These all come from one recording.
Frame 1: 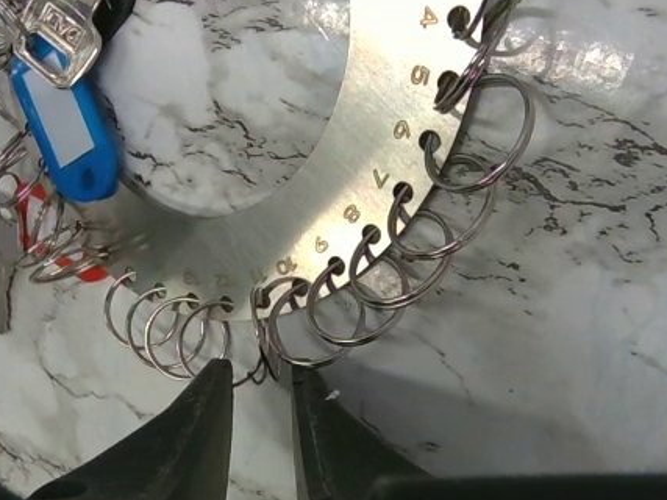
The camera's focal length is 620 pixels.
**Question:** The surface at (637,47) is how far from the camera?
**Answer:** 4.3 inches

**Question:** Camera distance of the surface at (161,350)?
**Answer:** 6.9 inches

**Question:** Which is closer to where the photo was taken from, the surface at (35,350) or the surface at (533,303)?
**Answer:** the surface at (533,303)

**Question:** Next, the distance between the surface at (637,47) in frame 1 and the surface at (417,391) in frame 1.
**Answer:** 3.1 inches

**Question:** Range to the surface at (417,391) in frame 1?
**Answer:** 5.4 inches

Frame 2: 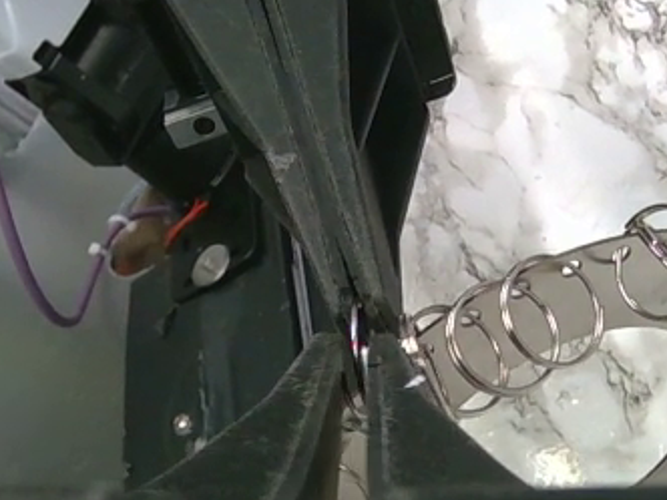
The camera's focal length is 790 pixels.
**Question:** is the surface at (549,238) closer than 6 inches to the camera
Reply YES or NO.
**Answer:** NO

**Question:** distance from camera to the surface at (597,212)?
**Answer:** 13.6 inches

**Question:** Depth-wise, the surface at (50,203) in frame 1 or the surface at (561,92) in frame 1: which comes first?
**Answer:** the surface at (561,92) in frame 1

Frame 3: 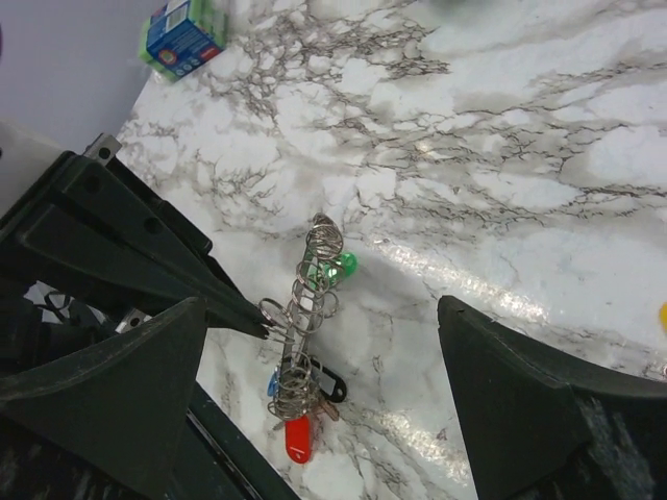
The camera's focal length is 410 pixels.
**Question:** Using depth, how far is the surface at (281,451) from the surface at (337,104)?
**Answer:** 13.4 inches

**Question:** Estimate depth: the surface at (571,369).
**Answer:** 3.1 inches

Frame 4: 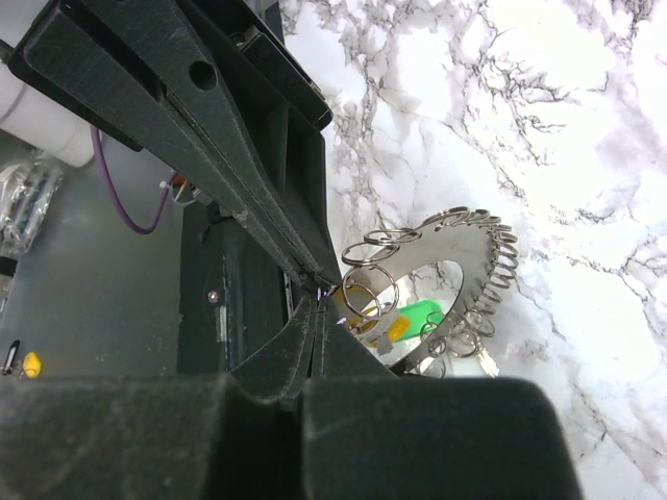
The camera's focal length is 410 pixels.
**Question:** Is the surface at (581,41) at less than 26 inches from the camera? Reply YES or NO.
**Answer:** YES

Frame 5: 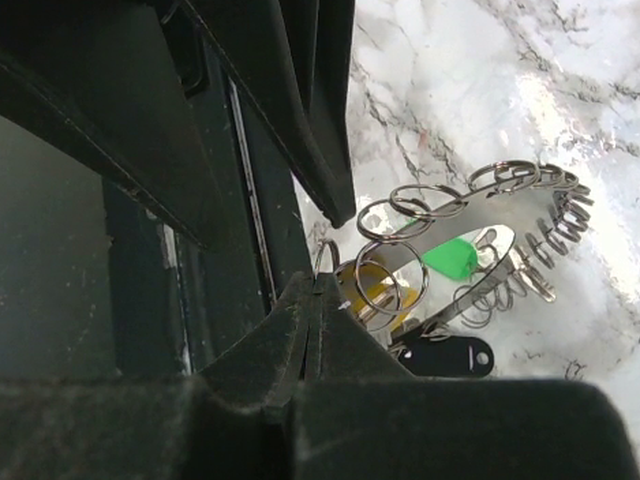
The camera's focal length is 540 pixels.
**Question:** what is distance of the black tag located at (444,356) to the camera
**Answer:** 11.1 inches

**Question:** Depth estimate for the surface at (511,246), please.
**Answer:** 10.5 inches

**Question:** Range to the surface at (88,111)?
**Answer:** 4.9 inches

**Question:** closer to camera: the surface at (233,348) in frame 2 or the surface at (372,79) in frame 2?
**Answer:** the surface at (372,79) in frame 2

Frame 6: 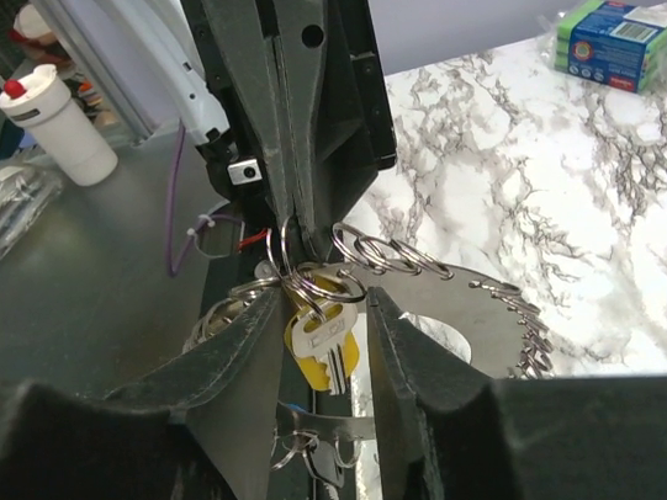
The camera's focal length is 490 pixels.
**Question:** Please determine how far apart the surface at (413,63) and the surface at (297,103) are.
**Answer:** 25.7 inches

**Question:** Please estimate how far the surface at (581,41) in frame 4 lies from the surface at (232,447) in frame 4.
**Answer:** 15.0 inches

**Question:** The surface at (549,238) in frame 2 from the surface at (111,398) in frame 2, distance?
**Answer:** 11.3 inches

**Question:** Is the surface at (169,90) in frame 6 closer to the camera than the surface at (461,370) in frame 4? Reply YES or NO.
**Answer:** NO

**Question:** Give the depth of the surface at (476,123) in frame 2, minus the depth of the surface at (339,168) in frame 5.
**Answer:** 11.1 inches

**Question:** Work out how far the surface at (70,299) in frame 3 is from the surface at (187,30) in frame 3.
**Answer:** 16.3 inches

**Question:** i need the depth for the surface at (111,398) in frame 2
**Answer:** 19.4 inches

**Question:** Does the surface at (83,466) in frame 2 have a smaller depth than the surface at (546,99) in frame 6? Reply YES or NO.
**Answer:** YES

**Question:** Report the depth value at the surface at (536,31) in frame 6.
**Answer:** 28.1 inches

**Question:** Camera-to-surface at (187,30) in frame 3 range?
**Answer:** 21.7 inches

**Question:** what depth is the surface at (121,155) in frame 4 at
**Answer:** 24.6 inches

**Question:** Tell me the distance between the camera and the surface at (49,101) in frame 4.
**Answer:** 23.9 inches

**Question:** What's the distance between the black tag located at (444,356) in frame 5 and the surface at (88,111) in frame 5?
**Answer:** 8.5 inches

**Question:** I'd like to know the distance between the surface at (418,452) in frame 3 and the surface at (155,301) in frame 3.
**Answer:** 7.9 inches

